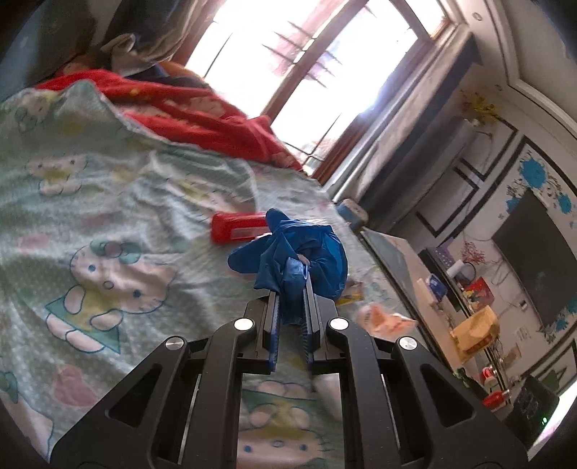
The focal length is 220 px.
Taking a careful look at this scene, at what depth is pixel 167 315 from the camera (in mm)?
153

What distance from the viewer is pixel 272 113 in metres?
1.54

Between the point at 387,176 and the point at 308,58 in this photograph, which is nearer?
the point at 308,58

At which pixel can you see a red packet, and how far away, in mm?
(240, 226), 252 mm

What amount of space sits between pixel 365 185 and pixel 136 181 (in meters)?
2.03

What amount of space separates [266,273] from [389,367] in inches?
3.13

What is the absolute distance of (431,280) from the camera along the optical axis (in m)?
1.02

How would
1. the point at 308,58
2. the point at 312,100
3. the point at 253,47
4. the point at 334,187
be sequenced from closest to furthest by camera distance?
the point at 253,47, the point at 308,58, the point at 312,100, the point at 334,187

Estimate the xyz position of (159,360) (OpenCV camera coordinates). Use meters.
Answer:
(-0.042, 0.042, 0.054)

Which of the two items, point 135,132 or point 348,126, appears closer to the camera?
point 135,132

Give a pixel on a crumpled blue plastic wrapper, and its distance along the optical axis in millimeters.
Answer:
(292, 253), 133 millimeters

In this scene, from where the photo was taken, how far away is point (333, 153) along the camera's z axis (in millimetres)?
2067

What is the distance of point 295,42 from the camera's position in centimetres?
120.1

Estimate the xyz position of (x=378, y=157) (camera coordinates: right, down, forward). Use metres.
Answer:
(0.820, -0.663, 1.841)

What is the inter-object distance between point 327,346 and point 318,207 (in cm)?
43.8

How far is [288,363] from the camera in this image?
18.5cm

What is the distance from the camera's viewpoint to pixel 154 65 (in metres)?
0.69

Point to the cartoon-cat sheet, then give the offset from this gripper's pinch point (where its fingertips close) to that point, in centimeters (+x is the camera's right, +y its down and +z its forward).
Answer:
(108, 281), offset (-15.0, 0.9, 0.6)

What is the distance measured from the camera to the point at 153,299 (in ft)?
0.51

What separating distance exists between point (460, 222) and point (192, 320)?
2679mm
